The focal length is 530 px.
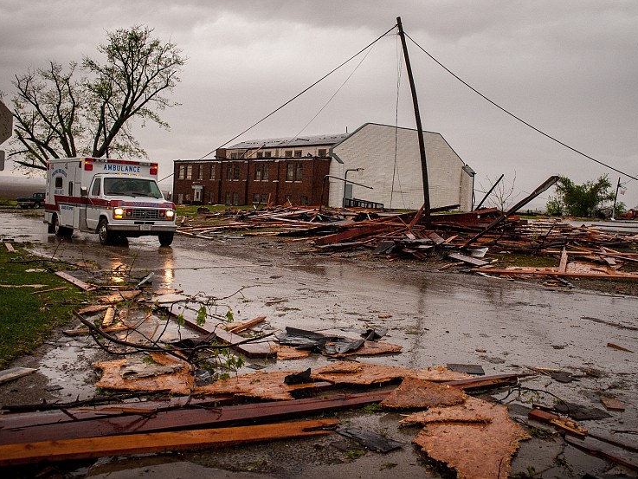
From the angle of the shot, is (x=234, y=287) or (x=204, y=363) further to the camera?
(x=234, y=287)

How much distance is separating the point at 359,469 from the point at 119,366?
2.76 metres

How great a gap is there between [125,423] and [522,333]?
537 cm

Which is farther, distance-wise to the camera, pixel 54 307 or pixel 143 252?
pixel 143 252

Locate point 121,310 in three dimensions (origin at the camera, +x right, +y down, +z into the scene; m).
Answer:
(-2.85, 1.03, 7.70)

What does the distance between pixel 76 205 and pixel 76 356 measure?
49.8ft

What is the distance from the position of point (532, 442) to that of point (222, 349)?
317 centimetres

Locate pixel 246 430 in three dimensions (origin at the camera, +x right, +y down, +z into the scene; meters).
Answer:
(-0.50, 1.33, 3.67)

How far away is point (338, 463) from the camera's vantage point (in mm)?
3369

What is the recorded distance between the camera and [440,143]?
62.3 metres

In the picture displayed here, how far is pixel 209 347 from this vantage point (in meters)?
5.34

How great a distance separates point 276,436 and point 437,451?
43.0 inches

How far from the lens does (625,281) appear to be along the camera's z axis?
485 inches

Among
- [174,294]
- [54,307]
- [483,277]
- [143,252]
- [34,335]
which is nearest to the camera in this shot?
[34,335]

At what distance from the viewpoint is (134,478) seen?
310cm

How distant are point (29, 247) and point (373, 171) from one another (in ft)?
159

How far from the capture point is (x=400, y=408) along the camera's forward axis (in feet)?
13.9

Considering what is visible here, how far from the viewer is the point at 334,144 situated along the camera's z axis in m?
60.7

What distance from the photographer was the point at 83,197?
60.8ft

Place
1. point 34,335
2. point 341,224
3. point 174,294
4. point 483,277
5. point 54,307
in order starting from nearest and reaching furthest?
point 34,335, point 54,307, point 174,294, point 483,277, point 341,224

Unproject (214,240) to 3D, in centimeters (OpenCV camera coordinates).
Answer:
(-436, 4, 2213)

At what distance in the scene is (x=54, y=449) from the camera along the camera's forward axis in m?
3.21

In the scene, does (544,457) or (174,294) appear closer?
(544,457)
